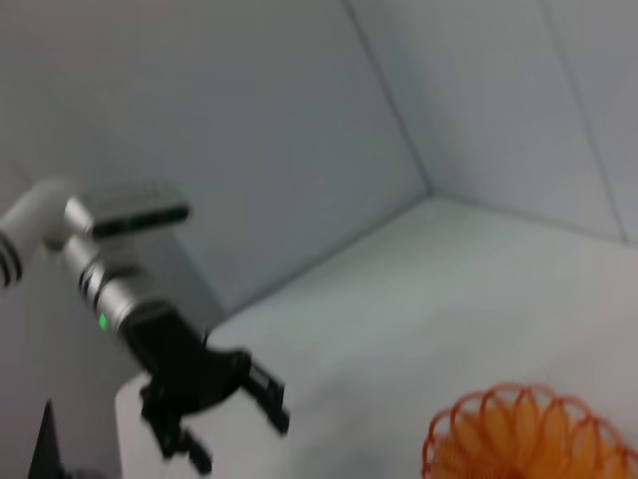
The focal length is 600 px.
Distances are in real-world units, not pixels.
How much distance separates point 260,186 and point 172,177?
0.137 metres

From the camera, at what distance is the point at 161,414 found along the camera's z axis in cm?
51.3

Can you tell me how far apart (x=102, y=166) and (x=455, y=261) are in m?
0.548

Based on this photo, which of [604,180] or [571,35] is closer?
[571,35]

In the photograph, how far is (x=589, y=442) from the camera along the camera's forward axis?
436 mm

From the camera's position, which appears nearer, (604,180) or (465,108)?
(604,180)

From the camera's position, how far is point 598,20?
0.518m

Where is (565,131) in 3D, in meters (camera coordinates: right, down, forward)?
(0.255, -0.117, 0.648)

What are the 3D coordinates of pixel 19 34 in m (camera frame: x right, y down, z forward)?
(-0.411, -0.277, 0.818)

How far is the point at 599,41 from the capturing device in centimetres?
53.1

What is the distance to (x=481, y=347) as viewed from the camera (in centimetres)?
64.0

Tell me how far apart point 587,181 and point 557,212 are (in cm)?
9.6

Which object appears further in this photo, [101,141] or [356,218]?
[356,218]

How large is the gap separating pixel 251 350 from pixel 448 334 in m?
0.312

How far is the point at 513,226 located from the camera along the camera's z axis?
32.93 inches

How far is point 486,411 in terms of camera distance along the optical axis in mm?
494

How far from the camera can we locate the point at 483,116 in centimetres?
77.6

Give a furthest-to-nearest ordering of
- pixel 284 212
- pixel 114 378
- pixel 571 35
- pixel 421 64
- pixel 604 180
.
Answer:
1. pixel 114 378
2. pixel 284 212
3. pixel 421 64
4. pixel 604 180
5. pixel 571 35

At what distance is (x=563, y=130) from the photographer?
649 millimetres

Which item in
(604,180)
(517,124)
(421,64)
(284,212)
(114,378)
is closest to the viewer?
(604,180)

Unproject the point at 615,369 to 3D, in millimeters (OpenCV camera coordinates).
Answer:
(252, 112, 531)

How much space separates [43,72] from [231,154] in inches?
11.01

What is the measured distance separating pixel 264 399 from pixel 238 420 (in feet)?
0.681
